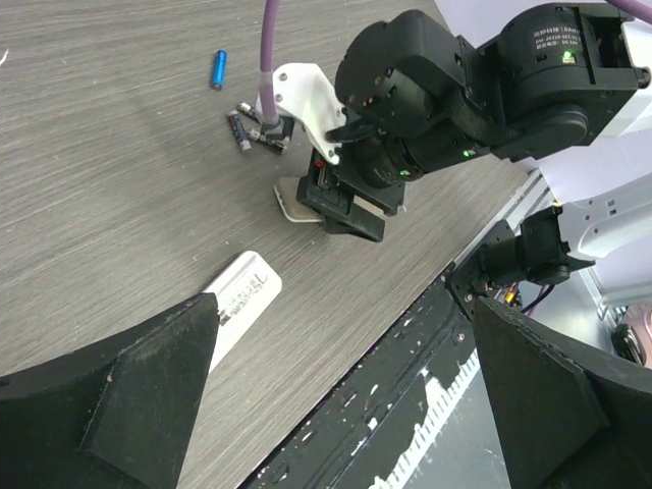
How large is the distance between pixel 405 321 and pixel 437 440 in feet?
0.453

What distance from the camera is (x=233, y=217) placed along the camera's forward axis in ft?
1.377

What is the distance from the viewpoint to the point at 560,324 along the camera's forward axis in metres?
0.718

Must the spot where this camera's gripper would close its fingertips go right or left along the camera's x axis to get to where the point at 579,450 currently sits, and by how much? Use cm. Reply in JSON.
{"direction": "right", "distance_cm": 4.1}

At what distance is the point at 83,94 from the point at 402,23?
10.67 inches

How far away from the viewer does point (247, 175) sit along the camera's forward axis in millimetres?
439

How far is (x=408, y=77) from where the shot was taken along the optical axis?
10.04 inches

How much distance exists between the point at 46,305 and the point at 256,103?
0.268 m

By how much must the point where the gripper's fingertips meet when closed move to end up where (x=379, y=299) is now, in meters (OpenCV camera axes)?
(0.056, 0.043, 0.350)

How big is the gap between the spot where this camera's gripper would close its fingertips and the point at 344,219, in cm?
23.8

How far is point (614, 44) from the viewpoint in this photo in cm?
25.2

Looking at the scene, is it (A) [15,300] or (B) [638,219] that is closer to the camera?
(A) [15,300]

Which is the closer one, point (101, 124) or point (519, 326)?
point (519, 326)

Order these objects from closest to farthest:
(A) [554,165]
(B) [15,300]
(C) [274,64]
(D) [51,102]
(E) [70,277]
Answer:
(B) [15,300]
(E) [70,277]
(D) [51,102]
(C) [274,64]
(A) [554,165]

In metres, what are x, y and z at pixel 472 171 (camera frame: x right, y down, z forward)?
(0.233, -0.116, 0.686)

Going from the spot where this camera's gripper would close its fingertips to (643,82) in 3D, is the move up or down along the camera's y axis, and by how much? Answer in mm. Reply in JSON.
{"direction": "up", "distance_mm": 112}

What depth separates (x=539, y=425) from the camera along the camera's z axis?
93 mm

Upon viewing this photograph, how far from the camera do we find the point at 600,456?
0.231ft

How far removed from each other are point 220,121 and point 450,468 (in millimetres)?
452

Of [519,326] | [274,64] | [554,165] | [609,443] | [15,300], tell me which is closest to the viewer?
[609,443]

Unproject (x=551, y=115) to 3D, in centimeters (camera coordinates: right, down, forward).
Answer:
(13.2, -7.5, 24.9)

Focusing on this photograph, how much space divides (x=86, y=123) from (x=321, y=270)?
0.247 metres

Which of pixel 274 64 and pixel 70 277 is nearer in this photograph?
pixel 70 277

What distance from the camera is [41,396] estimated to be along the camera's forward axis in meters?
0.067

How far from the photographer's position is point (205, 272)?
38.9 cm

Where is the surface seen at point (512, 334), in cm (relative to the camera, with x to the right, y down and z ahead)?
(4.7, 2.3, 10.8)

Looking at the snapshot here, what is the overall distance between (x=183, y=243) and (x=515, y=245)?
1.383ft
